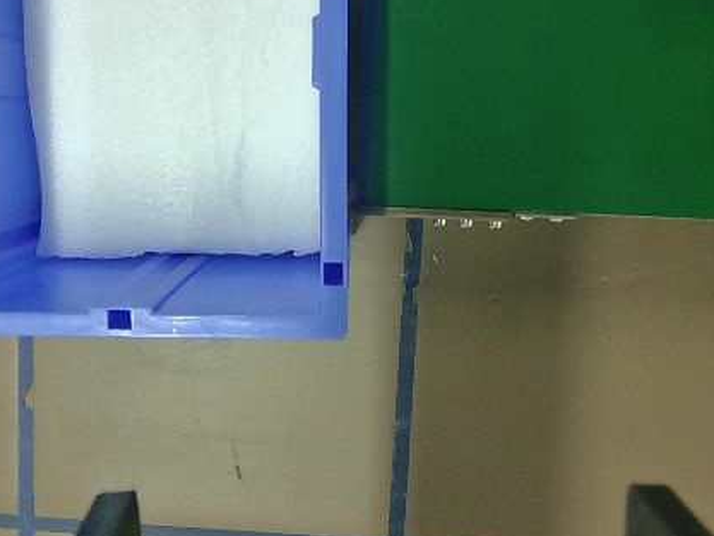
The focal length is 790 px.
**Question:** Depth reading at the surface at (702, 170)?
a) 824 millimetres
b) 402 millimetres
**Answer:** b

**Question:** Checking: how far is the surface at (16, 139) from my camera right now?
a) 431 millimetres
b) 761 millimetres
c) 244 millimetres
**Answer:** a

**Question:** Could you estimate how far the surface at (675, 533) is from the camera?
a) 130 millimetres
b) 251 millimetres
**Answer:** a

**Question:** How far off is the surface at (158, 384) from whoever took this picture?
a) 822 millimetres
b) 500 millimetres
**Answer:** b

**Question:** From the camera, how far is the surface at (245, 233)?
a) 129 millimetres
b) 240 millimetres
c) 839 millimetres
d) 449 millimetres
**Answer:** d

